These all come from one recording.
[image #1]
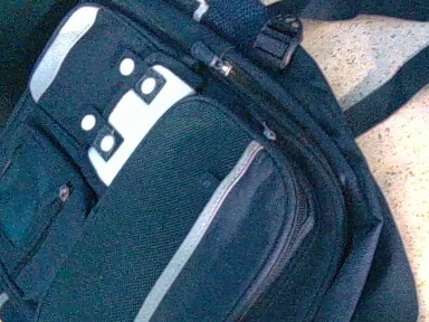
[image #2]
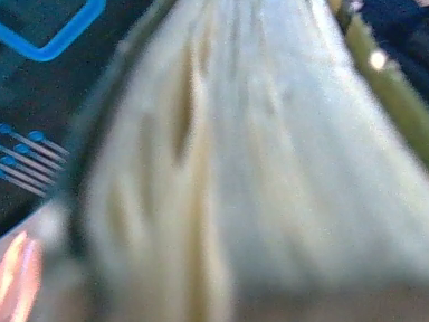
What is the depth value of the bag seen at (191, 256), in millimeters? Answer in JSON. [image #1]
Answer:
{"value_mm": 278}
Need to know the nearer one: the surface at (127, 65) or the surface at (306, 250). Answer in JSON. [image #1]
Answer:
{"value": "surface at (306, 250)"}
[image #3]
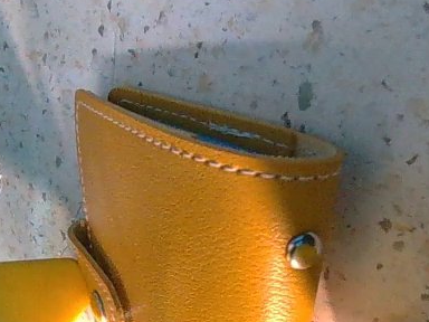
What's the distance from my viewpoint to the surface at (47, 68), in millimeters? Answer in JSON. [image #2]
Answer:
{"value_mm": 578}
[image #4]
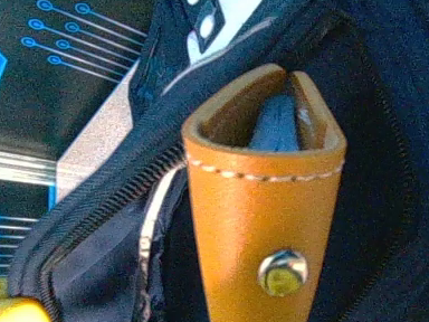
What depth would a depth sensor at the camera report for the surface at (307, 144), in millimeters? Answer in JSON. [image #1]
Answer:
{"value_mm": 270}
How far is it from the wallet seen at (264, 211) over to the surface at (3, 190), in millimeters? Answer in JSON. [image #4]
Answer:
{"value_mm": 902}
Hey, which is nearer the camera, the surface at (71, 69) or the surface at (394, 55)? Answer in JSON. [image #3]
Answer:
{"value": "surface at (394, 55)"}
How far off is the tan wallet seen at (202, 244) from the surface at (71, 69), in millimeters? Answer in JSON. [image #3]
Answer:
{"value_mm": 82}
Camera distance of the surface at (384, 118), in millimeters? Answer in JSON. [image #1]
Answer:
{"value_mm": 301}
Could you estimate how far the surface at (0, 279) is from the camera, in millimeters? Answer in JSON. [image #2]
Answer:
{"value_mm": 667}
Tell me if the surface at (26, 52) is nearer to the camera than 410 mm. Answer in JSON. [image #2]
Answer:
{"value": false}
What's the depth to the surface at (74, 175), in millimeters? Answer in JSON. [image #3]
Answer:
{"value_mm": 145}
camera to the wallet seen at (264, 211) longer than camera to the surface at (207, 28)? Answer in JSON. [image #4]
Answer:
{"value": false}
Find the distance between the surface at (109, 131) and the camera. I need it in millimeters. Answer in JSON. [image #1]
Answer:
{"value_mm": 378}
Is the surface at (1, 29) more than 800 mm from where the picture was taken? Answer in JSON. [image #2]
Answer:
{"value": false}
